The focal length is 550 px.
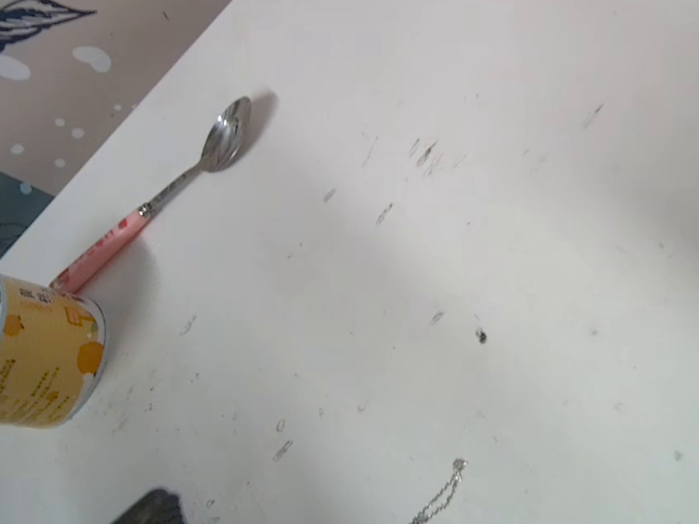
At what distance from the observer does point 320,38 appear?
36.6 centimetres

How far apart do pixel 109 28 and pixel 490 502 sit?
0.439 m

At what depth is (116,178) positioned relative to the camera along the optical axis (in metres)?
0.431

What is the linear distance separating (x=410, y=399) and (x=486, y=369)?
3.8 cm

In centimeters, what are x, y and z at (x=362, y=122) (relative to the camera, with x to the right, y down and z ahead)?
(1.0, -7.7, 32.4)

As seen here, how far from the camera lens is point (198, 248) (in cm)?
36.3

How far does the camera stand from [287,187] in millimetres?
340

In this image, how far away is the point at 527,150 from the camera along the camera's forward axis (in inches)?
10.26

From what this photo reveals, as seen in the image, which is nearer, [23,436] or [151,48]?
[23,436]

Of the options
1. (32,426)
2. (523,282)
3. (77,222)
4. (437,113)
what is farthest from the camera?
(77,222)

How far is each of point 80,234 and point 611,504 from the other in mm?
377

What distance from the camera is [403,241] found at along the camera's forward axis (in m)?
0.284

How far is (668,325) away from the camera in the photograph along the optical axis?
0.204 meters

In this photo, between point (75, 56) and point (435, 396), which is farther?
point (75, 56)

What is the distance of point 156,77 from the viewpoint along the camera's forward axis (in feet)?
1.689

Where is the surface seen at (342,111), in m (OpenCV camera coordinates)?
(-0.002, -0.086, 0.335)

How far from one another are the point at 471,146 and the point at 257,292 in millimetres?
141

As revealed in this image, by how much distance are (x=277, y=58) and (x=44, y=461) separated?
0.871 ft

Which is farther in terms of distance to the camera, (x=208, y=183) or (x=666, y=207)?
(x=208, y=183)

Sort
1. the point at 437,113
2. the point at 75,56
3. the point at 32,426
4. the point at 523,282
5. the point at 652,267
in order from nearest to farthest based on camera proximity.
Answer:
the point at 652,267 < the point at 523,282 < the point at 437,113 < the point at 32,426 < the point at 75,56

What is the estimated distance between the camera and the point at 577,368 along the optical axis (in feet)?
0.722

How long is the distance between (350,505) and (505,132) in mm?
179

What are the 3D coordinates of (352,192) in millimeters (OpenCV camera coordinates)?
(4, -37, 312)
